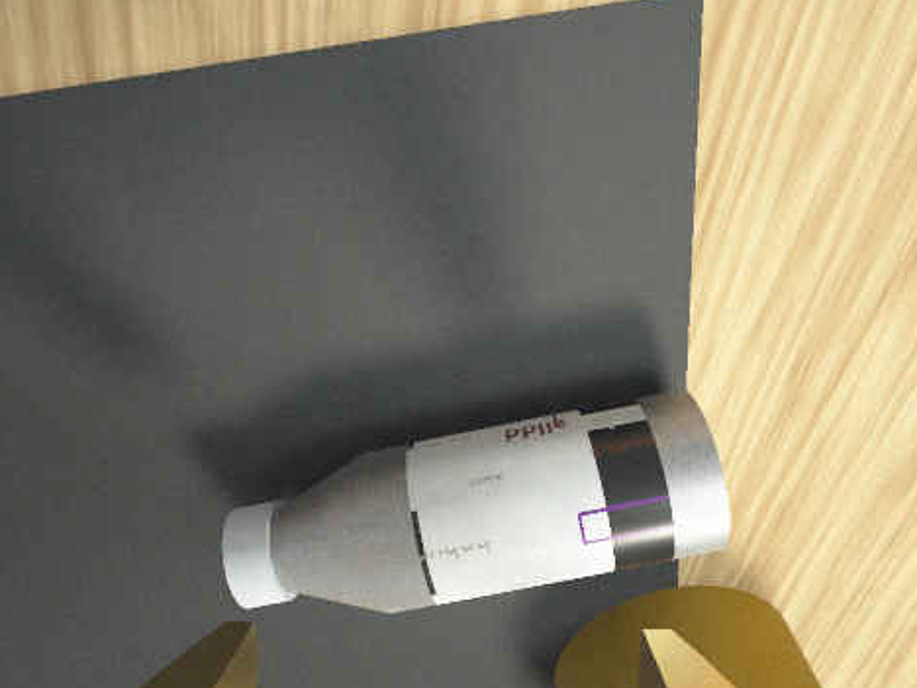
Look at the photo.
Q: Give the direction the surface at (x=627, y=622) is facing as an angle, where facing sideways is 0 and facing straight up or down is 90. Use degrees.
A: 0 deg
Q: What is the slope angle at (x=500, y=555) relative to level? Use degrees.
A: 12 deg
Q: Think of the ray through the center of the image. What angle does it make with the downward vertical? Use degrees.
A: 31 deg
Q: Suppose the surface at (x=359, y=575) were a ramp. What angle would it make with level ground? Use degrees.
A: 26 deg
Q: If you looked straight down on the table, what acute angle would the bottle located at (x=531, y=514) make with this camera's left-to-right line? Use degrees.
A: 11 deg
